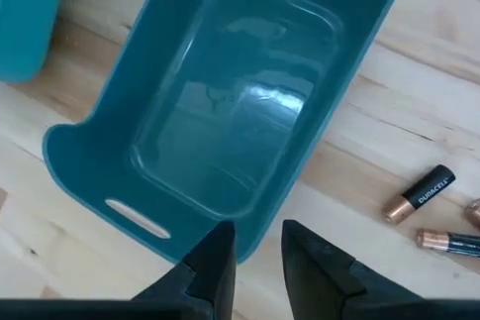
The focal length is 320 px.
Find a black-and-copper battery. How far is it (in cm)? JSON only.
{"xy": [405, 203], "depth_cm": 20.8}
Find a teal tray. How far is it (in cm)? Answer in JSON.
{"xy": [185, 155], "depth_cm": 25.2}
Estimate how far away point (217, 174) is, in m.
0.247
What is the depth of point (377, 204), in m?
0.224
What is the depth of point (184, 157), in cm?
25.2
